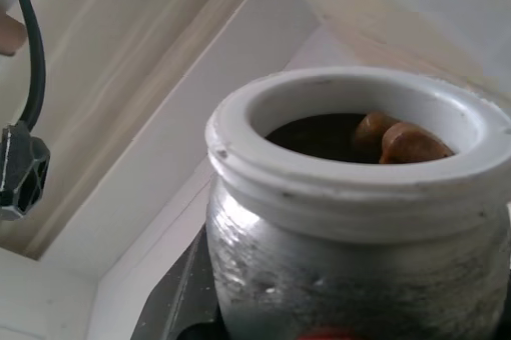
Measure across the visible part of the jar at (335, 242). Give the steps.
Real span ≈ 4.6 cm
Endpoints: (209, 238), (510, 248)
Apparent span = √((510 − 209)² + (248 − 238)²) = 301 px
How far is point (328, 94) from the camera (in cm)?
6.5
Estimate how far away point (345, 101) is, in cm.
6.6
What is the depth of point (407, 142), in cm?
6.1
